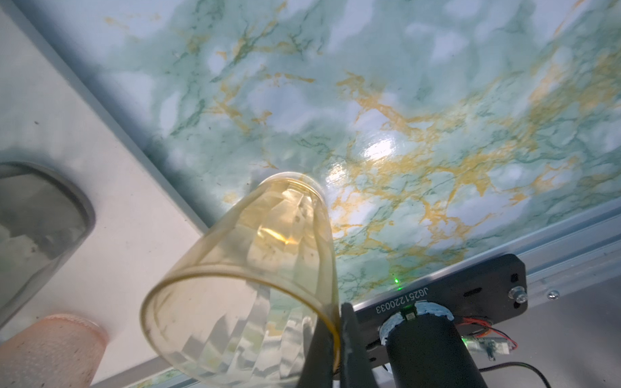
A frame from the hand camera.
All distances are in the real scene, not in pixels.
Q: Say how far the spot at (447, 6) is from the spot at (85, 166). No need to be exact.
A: Approximately 8 inches.
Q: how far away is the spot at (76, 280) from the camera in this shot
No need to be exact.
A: Approximately 7 inches.
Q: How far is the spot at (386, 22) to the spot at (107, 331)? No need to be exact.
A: Approximately 11 inches.
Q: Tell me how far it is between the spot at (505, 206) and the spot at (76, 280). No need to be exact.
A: Approximately 12 inches.
